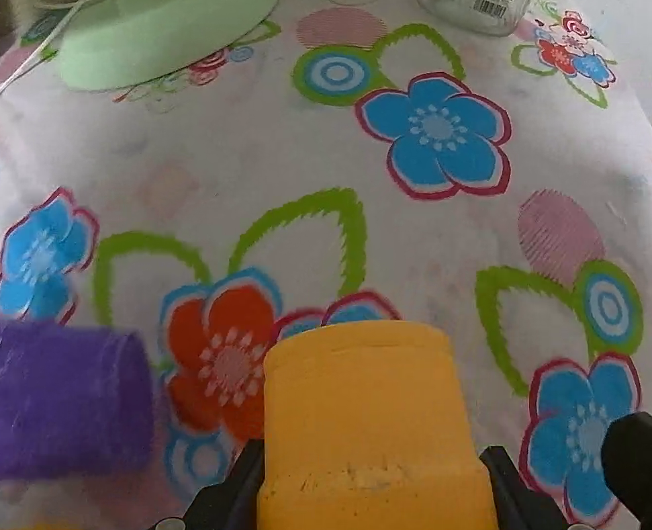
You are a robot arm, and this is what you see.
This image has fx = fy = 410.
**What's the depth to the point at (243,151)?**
20.4 centimetres

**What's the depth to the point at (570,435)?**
14.8 centimetres

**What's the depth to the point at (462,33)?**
24.9 centimetres

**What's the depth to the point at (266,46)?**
23.9 centimetres

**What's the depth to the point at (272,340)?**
16.7 centimetres

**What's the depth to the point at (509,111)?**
21.9 centimetres

